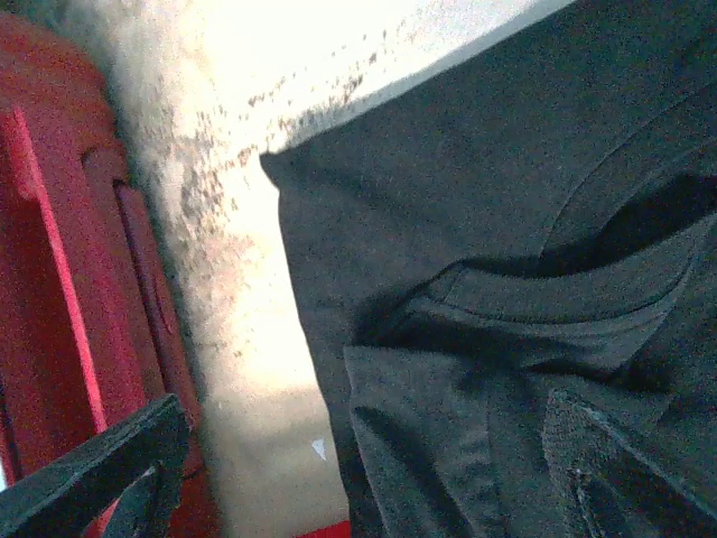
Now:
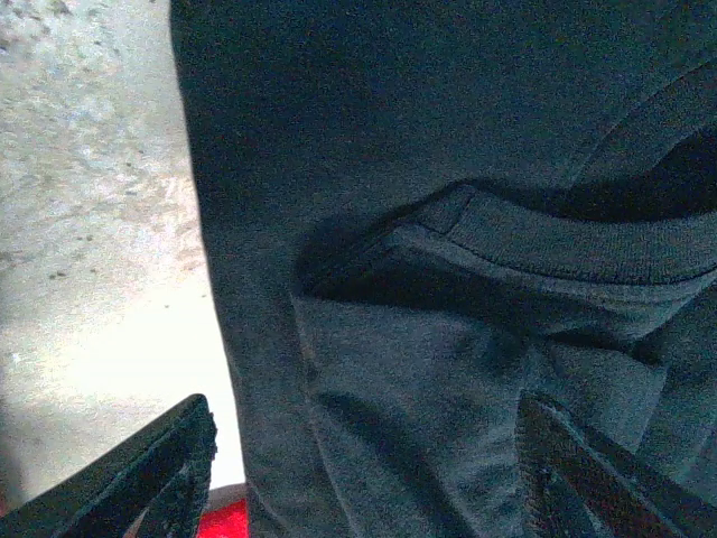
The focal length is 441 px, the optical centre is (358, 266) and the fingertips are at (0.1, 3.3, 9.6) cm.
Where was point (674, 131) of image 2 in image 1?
[613, 199]
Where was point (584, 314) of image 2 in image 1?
[553, 349]
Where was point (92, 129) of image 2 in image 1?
[251, 266]
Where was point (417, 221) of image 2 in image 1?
[426, 293]
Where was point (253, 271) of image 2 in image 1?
[327, 339]
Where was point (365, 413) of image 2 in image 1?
[387, 423]
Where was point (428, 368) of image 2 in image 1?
[428, 391]
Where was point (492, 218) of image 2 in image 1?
[474, 284]
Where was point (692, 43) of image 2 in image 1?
[609, 130]
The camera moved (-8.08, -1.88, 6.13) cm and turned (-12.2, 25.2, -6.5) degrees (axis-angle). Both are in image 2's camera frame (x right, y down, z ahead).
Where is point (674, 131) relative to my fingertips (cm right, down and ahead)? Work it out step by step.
Same point in image 1: (613, 199)
Lens distortion: small
With the camera's turn undone = (613, 199) rotated by (12.2, -25.2, 6.5) degrees = (411, 131)
Shift in x = 411 - 674 = -263 px
Pixels from centre = 411 - 358 = 53 px
Depth = (focal length * move right - pixels from centre * move ahead) / shift = (441 * (-8.08) - 53 * 6.13) / (-263) = (-3563.28 - 324.89) / (-263) = -3888.17 / (-263) = 14.8 cm
Right of the camera ~ 10.8 cm
Down from the camera ~ -4.6 cm
From the fingertips = (right, down, depth) - fingertips = (10.8, -4.6, 14.8) - (0.1, 3.3, 9.6) = (10.7, -7.9, 5.2) cm
Between the fingers? no
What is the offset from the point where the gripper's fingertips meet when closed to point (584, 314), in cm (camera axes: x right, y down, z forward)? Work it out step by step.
Same point in image 1: (553, 349)
Lens distortion: small
With the camera's turn undone = (553, 349) rotated by (12.2, -25.2, 6.5) degrees = (342, 259)
Shift in x = 342 - 584 = -242 px
Pixels from centre = 342 - 358 = -16 px
Depth = (focal length * move right - pixels from centre * move ahead) / shift = (441 * (-8.08) - (-16) * 6.13) / (-242) = (-3563.28 - (-98.08)) / (-242) = -3465.2 / (-242) = 14.3 cm
Right of the camera = (x - centre x) * depth / focal length = (584 - 358) * 14.3 / 441 = 7.3 cm
Down from the camera = (y - centre y) * depth / focal length = (314 - 266) * 14.3 / 441 = 1.6 cm
From the fingertips = (right, down, depth) - fingertips = (7.3, 1.6, 14.3) - (0.1, 3.3, 9.6) = (7.2, -1.7, 4.7) cm
Between the fingers? no
